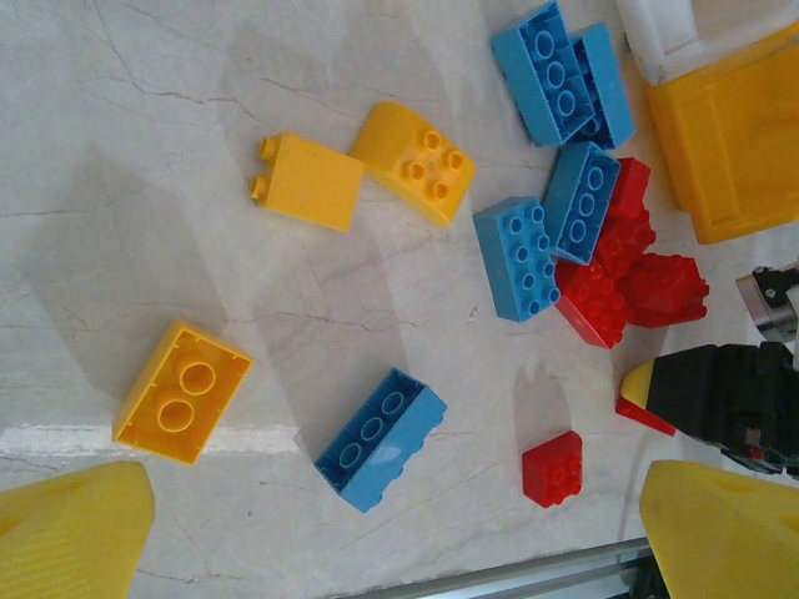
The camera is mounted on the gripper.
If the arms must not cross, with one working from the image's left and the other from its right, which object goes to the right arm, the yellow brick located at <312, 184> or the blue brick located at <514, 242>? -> the blue brick
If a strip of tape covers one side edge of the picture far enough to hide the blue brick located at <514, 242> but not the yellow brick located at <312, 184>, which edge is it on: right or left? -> right
